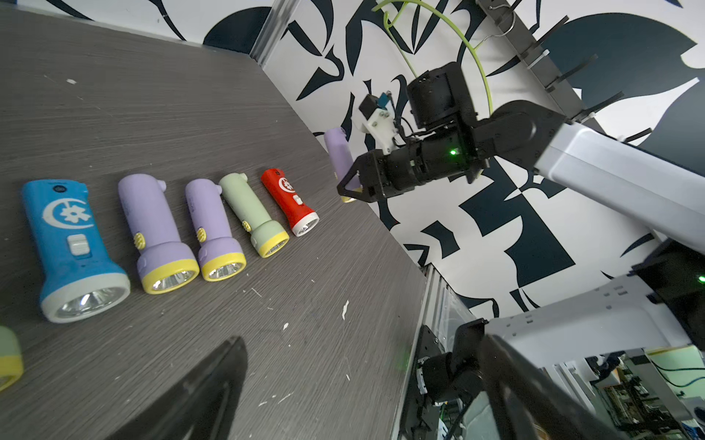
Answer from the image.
the flashlight at pixel (167, 266) sideways correction: 181mm left
